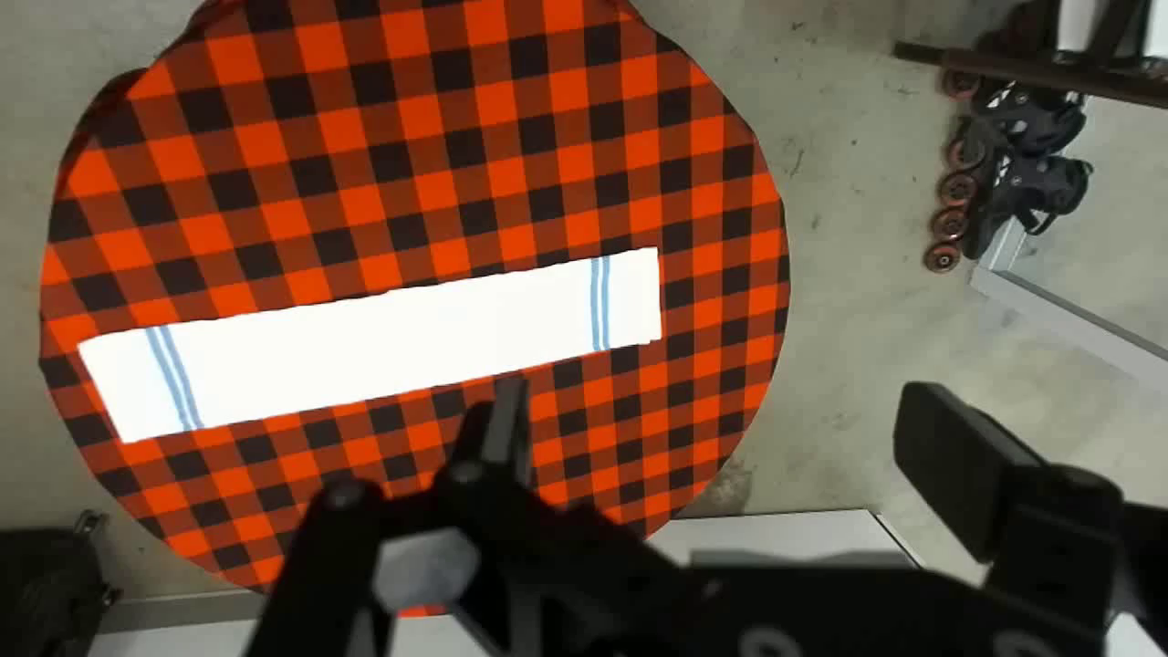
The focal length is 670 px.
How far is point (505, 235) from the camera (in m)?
0.78
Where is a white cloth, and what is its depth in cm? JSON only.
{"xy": [192, 375], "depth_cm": 76.5}
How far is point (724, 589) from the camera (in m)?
0.08
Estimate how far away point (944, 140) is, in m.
1.72
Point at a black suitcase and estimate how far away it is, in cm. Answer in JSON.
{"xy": [58, 596], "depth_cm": 150.3}
